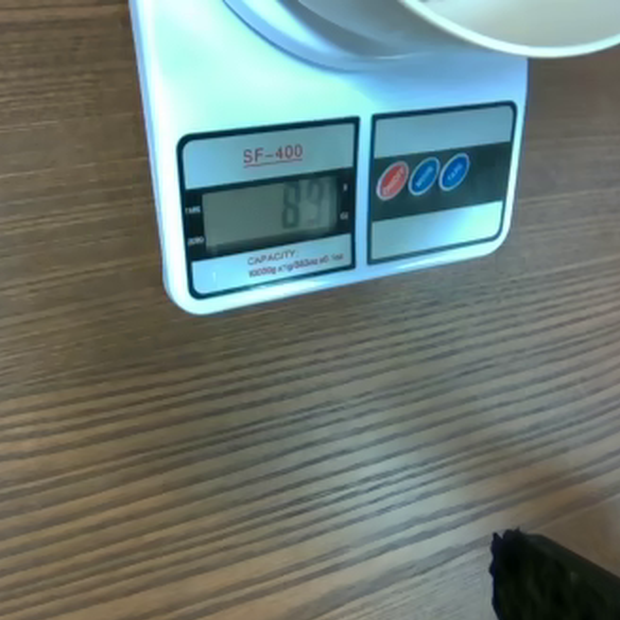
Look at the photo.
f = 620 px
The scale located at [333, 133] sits 163 mm from the gripper's fingertips.
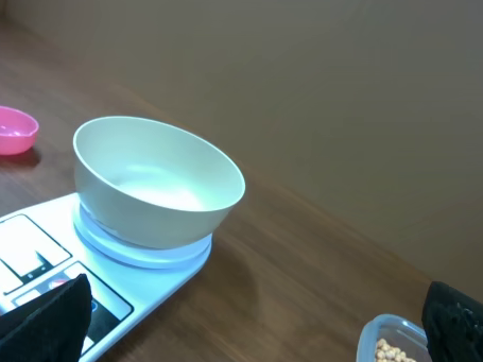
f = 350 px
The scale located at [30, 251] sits 264 mm from the gripper's fingertips.
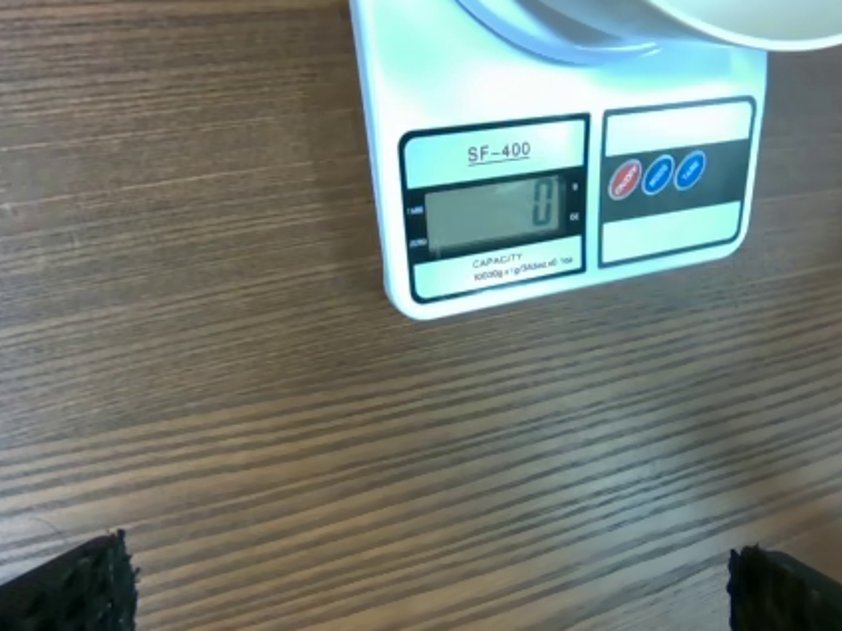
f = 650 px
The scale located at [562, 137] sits 162 mm from the gripper's fingertips.
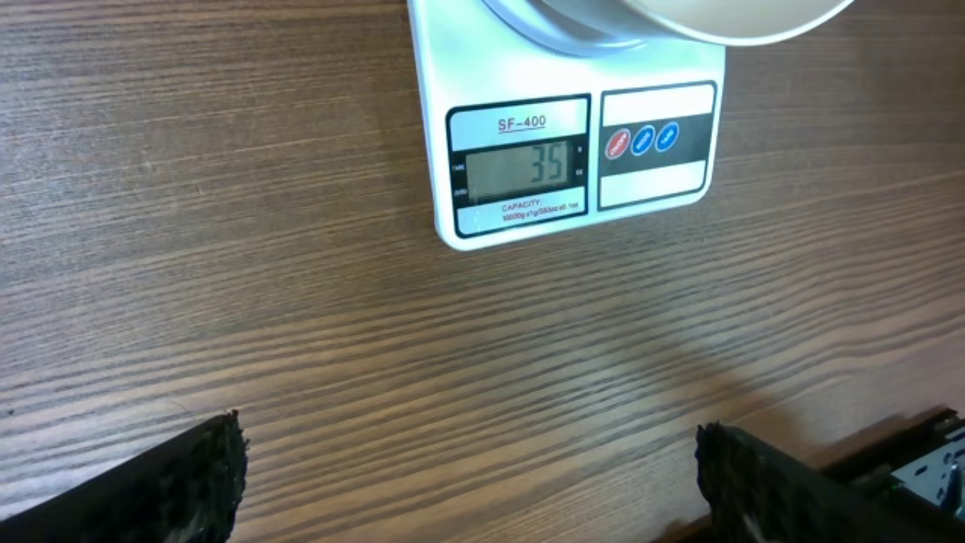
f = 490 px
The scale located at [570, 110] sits 162 mm from the gripper's fingertips.
